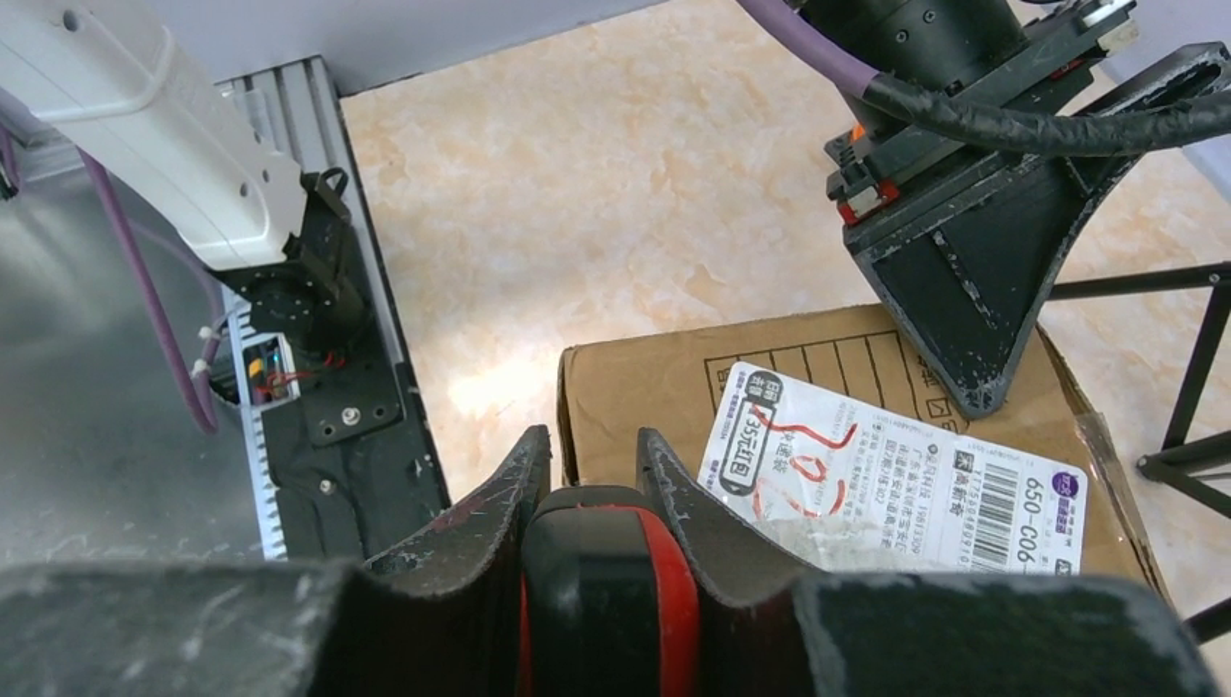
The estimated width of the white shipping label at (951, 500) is 0.049 m.
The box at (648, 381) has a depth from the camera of 0.232 m.
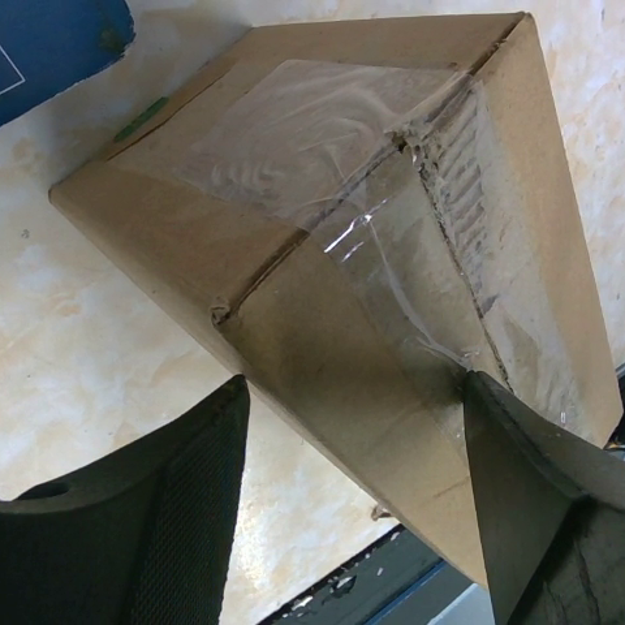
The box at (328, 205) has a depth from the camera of 0.103 m.
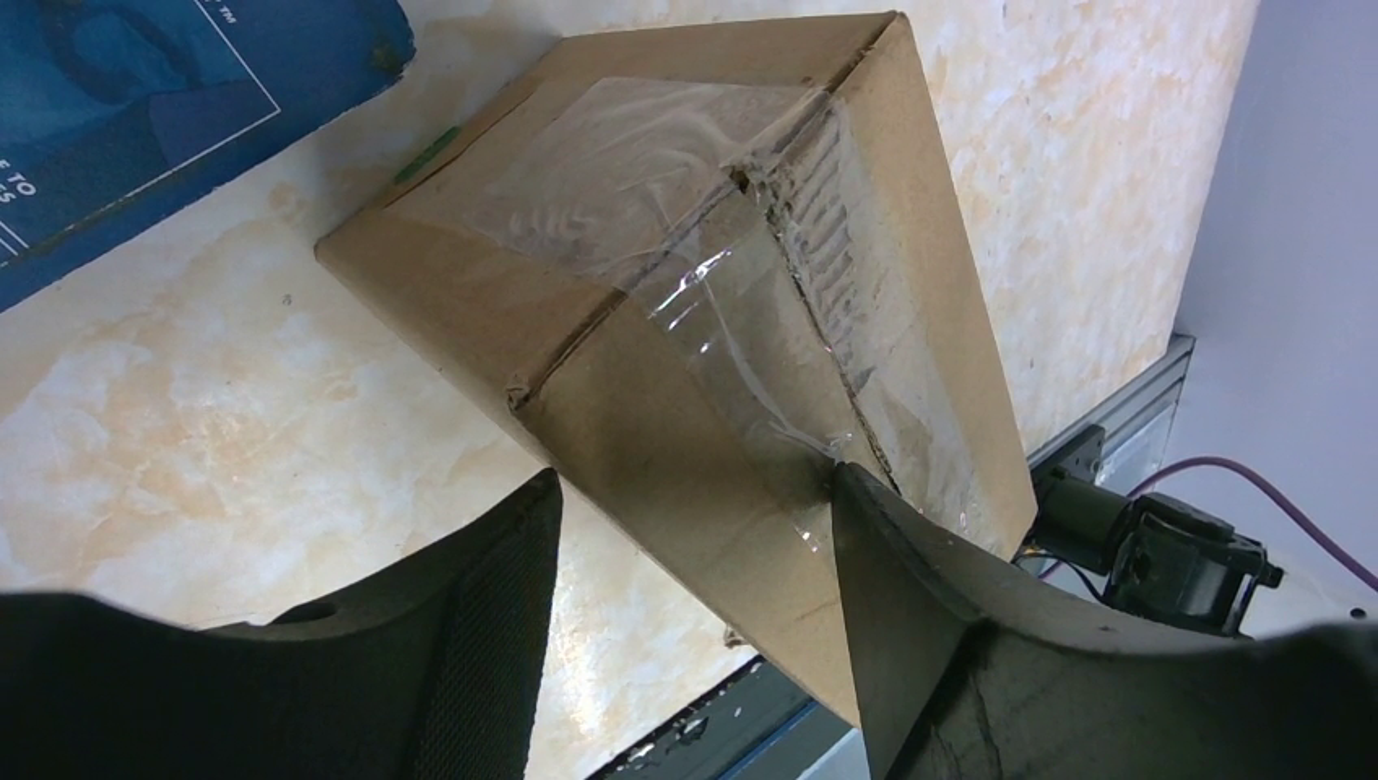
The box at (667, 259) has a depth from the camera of 0.103 m.
